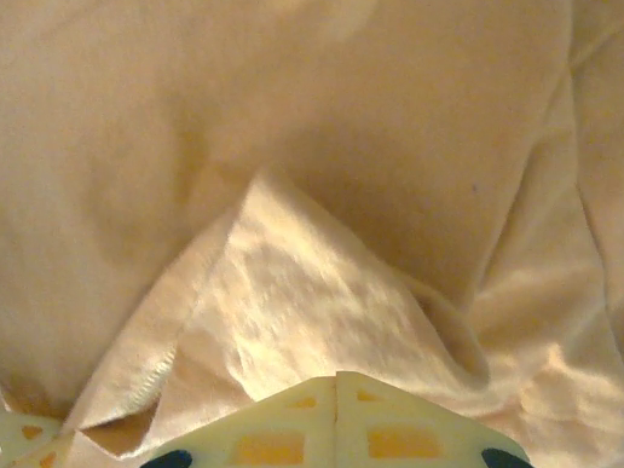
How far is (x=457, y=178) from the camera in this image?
0.114m

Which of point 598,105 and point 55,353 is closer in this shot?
point 598,105

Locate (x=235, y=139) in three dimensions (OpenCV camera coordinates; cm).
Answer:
(-2.1, -2.6, 12.9)

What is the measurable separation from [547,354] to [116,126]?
13.6 cm

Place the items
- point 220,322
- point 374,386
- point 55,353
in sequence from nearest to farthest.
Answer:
point 374,386
point 220,322
point 55,353

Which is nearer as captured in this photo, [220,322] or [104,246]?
[220,322]

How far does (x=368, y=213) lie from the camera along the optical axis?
122 millimetres

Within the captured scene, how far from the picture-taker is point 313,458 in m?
0.066

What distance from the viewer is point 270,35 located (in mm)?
117

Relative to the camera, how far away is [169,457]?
6.6 cm

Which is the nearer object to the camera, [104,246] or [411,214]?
[411,214]

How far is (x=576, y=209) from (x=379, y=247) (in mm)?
51

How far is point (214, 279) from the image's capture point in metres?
0.126

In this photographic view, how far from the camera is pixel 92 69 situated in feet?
0.432

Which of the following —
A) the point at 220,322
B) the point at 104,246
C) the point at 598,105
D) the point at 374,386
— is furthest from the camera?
the point at 104,246

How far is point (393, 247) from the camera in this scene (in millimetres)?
123

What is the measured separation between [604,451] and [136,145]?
0.162 metres

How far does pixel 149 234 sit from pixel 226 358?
0.151 ft

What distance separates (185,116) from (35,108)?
0.048 metres

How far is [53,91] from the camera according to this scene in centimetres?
13.7

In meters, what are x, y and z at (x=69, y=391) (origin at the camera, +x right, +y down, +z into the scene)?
(-0.092, 0.059, 0.183)

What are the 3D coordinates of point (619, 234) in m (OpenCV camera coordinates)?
(0.079, 0.000, 0.117)

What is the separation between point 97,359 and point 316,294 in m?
0.105
